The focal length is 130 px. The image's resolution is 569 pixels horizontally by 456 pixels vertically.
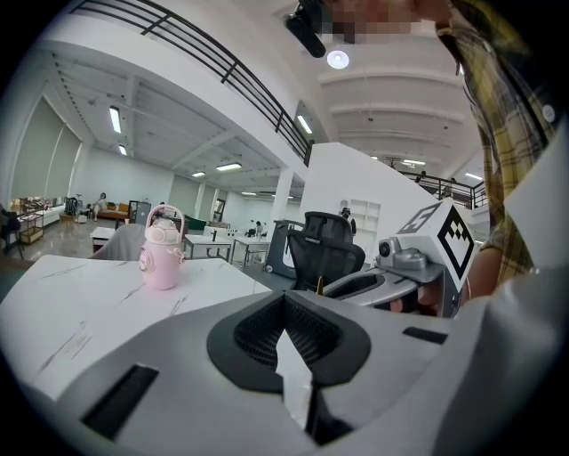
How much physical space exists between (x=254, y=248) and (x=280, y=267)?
0.662 meters

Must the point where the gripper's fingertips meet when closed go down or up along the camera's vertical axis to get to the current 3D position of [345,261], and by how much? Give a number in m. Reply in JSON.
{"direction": "down", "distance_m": 0.127}

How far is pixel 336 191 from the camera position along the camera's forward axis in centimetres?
336.6

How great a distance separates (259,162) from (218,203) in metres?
3.526

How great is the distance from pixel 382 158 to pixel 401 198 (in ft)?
17.668

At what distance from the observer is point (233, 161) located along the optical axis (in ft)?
12.343

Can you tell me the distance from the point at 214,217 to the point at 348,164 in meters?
5.998

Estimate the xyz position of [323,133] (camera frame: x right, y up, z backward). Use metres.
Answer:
(1.712, 3.966, -4.886)

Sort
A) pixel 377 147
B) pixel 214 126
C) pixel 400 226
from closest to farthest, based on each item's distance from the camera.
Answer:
pixel 214 126, pixel 400 226, pixel 377 147

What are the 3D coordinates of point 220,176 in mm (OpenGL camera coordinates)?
(-2703, 2171, -5317)

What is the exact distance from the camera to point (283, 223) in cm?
257.2

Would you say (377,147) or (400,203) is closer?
(400,203)

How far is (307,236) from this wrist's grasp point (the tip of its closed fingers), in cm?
67.9

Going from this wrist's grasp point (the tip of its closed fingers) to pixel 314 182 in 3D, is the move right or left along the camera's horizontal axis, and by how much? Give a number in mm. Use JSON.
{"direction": "right", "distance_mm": 915}

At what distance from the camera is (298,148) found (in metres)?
3.775

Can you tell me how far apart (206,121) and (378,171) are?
4066 mm

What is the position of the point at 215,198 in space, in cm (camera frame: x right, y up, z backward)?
(-318.7, 137.1, -594.5)

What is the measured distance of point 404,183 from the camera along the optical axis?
2.588 metres

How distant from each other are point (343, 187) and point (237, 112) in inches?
114.42

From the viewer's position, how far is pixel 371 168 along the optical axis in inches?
116.78

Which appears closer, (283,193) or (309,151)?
(283,193)

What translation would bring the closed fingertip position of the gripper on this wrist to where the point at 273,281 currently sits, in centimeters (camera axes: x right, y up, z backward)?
(-17.6, -94.6, -223.1)

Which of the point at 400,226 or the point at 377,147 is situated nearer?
the point at 400,226

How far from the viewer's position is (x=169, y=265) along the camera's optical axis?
25.1 centimetres

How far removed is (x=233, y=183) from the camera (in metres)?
5.914

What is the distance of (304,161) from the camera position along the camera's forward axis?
13.476 ft

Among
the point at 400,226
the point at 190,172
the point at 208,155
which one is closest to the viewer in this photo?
the point at 400,226
